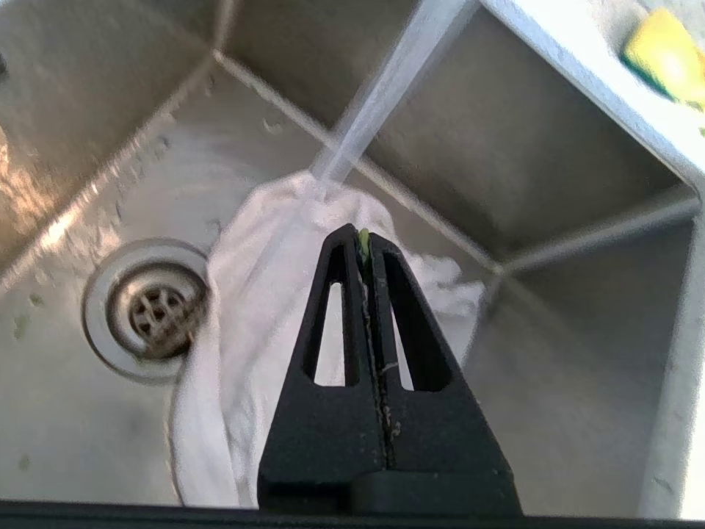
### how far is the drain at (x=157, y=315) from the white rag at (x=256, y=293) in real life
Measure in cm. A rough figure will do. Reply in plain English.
The distance of the white rag at (x=256, y=293) from the drain at (x=157, y=315) is about 9 cm.

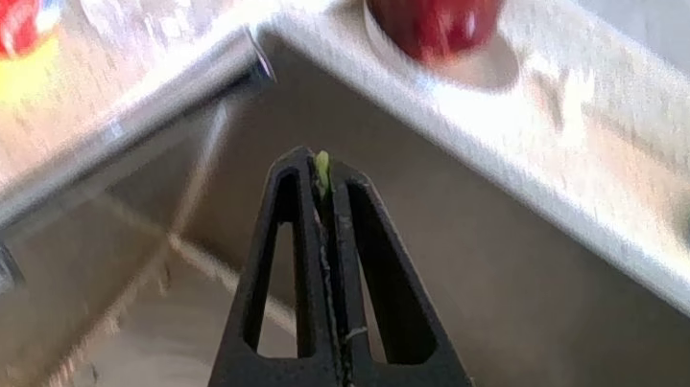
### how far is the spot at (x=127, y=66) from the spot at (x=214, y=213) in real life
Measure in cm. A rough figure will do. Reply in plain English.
The distance of the spot at (x=214, y=213) from the spot at (x=127, y=66) is about 22 cm.

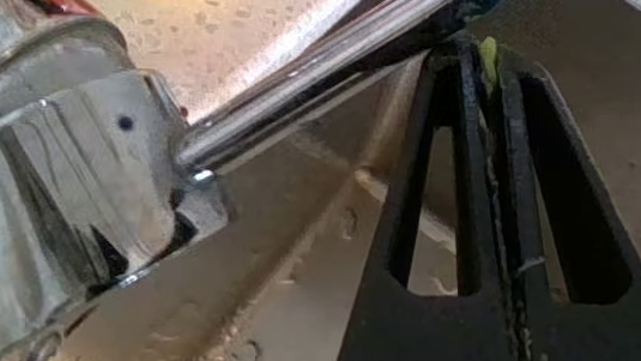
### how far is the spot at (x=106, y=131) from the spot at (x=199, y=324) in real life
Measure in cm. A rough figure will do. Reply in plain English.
The distance of the spot at (x=199, y=324) from the spot at (x=106, y=131) is about 31 cm.

